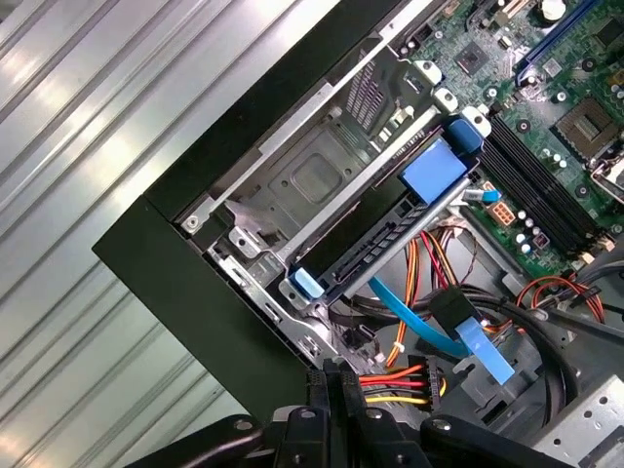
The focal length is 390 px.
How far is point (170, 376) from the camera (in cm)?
35.7
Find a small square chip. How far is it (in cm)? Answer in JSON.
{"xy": [471, 58], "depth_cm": 32.1}
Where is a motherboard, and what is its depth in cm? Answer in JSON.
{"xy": [547, 78], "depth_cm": 32.4}
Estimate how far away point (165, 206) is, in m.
0.175
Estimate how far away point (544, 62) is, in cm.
32.3
